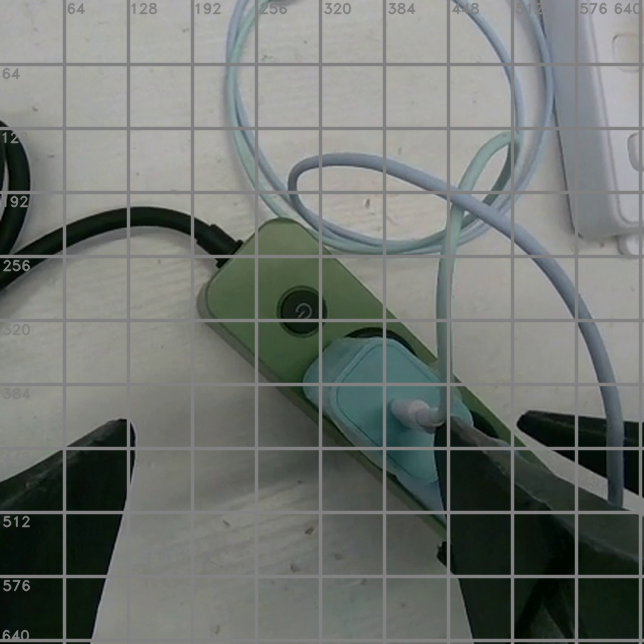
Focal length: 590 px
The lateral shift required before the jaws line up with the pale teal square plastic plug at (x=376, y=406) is 2.4 cm to the right.
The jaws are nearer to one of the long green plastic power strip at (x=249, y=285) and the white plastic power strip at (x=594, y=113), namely the long green plastic power strip.
